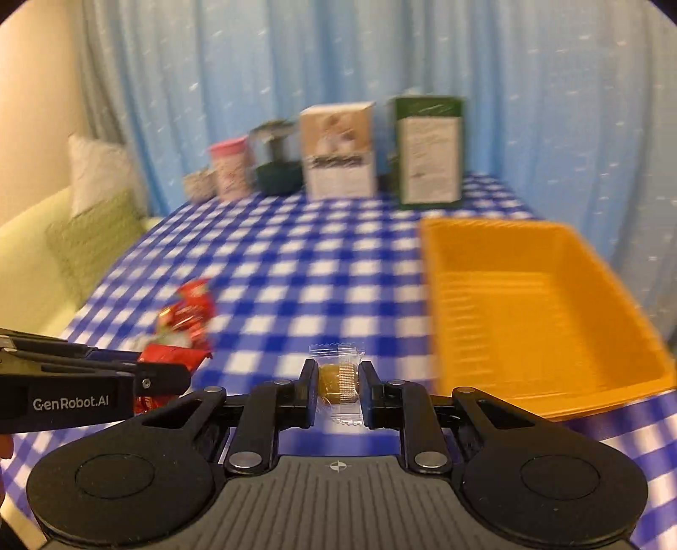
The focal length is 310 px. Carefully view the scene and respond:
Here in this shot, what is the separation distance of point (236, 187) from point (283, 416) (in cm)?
68.7

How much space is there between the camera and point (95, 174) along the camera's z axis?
971 millimetres

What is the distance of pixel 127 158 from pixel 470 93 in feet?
4.56

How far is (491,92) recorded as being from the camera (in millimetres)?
618

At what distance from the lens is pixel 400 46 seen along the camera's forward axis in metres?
0.58

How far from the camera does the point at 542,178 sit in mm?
686

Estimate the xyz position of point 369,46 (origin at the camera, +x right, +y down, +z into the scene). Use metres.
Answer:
(0.075, -0.574, 0.573)

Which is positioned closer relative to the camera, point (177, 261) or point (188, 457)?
point (188, 457)

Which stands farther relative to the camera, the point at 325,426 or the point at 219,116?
the point at 219,116

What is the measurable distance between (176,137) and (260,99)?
0.48 metres

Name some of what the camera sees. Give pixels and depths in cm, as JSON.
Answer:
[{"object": "tan box", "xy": [339, 152], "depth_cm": 56.2}, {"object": "pink cup", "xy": [231, 169], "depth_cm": 65.5}, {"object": "small patterned cup", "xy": [198, 185], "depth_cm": 68.7}, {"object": "green box", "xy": [430, 152], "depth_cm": 46.9}, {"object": "checked tablecloth", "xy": [296, 271], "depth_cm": 41.6}, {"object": "dark jar", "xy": [277, 163], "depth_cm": 65.2}]

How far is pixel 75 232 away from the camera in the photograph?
34.82 inches

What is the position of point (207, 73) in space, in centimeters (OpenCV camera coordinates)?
(-43.6, -73.9, 81.2)

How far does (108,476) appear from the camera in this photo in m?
0.04

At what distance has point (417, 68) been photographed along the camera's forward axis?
634mm

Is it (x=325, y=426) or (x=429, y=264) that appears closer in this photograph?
(x=325, y=426)

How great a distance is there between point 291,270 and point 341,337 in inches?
5.62

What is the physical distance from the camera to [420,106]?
424mm
